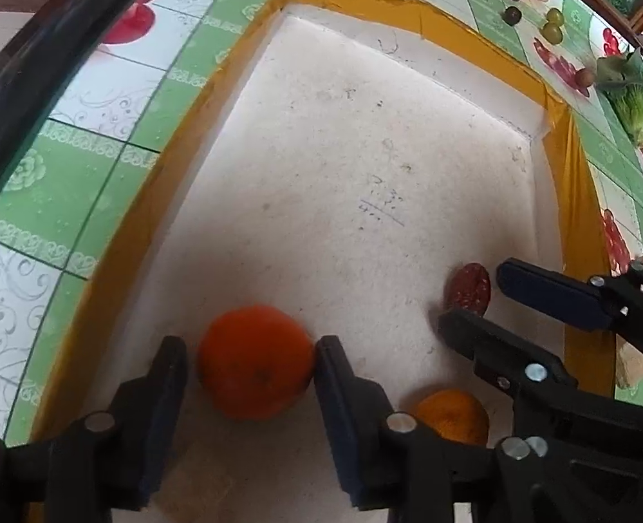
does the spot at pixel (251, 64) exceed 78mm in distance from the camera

Yes

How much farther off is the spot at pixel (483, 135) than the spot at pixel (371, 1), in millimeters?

Approx. 34mm

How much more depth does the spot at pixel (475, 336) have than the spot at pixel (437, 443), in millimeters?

Approx. 61mm

